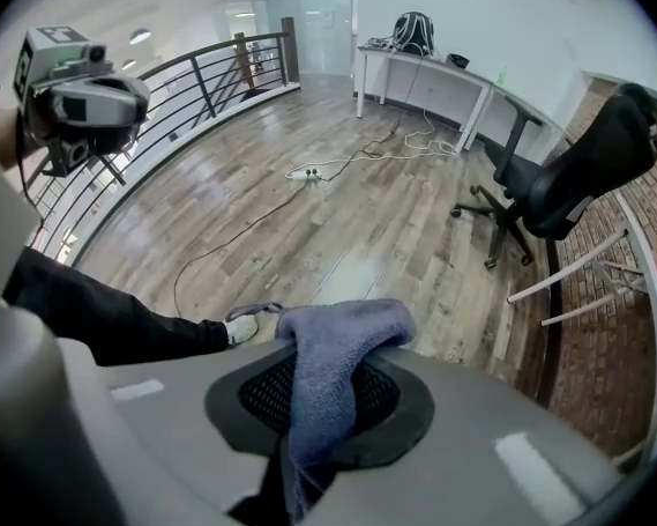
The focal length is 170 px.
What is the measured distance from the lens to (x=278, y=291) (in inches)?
31.22

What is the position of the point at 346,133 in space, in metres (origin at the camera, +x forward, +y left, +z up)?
(1.395, -0.177, 1.215)

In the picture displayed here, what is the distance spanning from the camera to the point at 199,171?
1.254 m

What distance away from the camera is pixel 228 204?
3.445ft

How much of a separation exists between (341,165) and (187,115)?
8.136 ft

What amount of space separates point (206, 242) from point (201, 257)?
103 mm

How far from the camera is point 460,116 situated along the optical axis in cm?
138.4

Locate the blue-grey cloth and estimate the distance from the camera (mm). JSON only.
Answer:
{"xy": [340, 345], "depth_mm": 85}

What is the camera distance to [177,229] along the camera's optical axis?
0.977 meters

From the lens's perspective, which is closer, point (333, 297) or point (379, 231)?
point (333, 297)

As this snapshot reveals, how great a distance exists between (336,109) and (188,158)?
1.814 meters

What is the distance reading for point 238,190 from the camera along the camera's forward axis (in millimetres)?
1106

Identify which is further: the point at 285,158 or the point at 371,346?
the point at 285,158

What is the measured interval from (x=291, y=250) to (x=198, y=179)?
118.4 centimetres

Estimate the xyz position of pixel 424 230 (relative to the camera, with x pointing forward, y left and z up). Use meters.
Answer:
(0.910, -0.546, 0.180)

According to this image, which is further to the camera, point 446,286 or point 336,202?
point 336,202

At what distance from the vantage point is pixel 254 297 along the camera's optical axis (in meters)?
0.782

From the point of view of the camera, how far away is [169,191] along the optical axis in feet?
3.836
